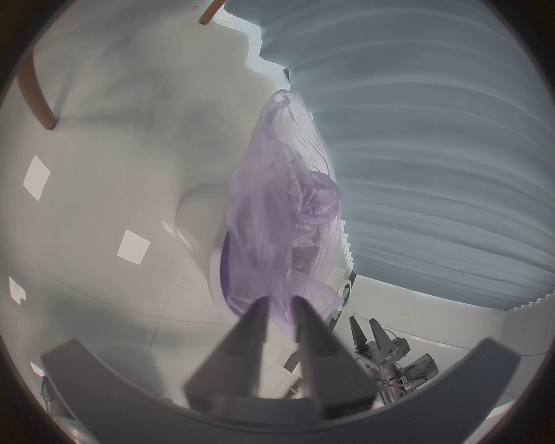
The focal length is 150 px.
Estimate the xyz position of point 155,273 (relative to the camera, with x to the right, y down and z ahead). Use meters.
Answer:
(-0.268, 0.112, 0.263)

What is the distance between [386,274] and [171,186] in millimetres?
2072

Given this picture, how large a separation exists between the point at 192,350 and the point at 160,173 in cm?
51.4

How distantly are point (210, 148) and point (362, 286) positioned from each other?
2.388 m

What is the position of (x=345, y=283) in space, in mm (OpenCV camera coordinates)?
(872, 771, 1723)

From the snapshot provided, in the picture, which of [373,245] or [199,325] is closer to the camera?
[199,325]

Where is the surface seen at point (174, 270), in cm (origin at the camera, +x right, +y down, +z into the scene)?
(-24.0, 11.1, 29.8)

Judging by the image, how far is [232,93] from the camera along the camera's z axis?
12.34 inches

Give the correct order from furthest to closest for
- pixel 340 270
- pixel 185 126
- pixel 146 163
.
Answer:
pixel 340 270
pixel 185 126
pixel 146 163

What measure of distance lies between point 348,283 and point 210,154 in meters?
2.171

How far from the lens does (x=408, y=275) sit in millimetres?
1210

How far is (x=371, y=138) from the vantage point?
417 millimetres

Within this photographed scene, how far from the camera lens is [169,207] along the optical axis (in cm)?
27.4

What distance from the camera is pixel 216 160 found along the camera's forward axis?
33.4cm

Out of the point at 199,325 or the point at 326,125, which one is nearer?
the point at 199,325

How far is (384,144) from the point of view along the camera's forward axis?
1.301 feet

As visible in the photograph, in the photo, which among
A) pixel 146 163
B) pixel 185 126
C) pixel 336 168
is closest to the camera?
pixel 146 163

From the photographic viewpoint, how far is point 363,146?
0.446 meters

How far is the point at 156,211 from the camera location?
0.253 meters

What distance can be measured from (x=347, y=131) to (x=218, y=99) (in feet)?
1.449

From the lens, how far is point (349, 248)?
1.408 metres

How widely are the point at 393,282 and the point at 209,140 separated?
236.0 cm

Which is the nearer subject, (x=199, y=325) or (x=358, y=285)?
(x=199, y=325)
